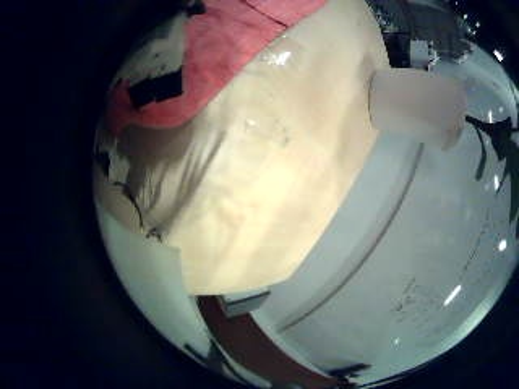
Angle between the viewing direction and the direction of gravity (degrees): 38°
